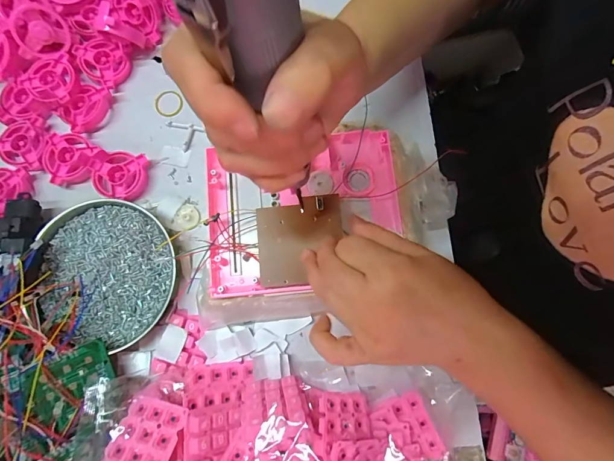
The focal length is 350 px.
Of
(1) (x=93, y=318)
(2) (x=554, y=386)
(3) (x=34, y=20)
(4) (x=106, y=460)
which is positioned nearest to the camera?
(2) (x=554, y=386)

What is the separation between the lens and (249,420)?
0.250 metres

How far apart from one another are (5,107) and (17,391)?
0.922ft

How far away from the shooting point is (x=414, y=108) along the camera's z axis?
355 mm

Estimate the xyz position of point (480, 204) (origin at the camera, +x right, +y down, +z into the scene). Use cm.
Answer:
(17.3, -2.6, 34.7)

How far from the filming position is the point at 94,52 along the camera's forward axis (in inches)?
14.35

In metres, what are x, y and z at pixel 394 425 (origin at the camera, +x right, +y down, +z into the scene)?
(0.070, 0.154, 0.276)

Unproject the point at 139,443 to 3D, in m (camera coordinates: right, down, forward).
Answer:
(-0.119, 0.151, 0.247)

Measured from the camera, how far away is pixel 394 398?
0.293 meters

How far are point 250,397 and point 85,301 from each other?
17.1cm

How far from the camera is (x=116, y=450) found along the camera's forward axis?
0.805ft

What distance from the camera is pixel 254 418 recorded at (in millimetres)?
250

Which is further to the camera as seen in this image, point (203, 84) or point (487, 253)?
point (487, 253)

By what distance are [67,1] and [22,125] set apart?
0.142 m

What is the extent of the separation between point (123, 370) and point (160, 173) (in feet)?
0.616

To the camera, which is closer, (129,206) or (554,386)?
(554,386)

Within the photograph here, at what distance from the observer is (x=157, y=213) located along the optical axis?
343 millimetres

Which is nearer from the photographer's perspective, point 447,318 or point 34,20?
point 447,318

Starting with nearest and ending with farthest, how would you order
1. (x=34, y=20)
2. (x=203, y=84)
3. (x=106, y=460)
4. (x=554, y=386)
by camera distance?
(x=203, y=84)
(x=554, y=386)
(x=106, y=460)
(x=34, y=20)

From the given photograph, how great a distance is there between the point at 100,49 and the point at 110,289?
250 millimetres

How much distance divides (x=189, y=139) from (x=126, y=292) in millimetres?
161

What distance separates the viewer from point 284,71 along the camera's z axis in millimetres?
131

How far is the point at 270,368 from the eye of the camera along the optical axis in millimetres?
301
